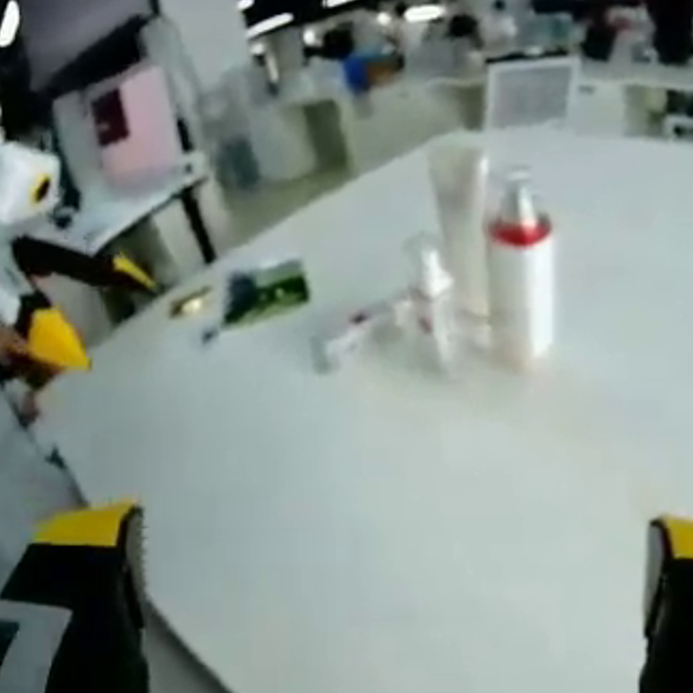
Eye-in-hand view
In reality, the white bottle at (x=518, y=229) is 49 millimetres wide.
